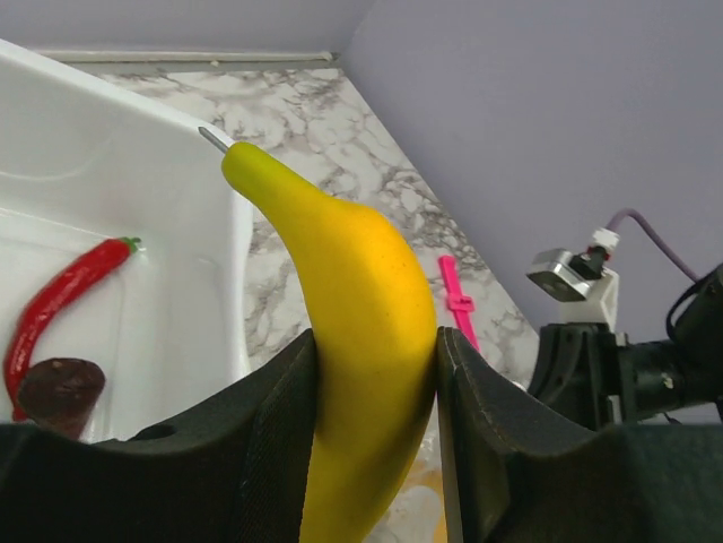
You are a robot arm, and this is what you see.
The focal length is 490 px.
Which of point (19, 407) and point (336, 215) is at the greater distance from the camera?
point (19, 407)
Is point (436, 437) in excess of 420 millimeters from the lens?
yes
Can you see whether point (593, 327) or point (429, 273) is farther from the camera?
point (429, 273)
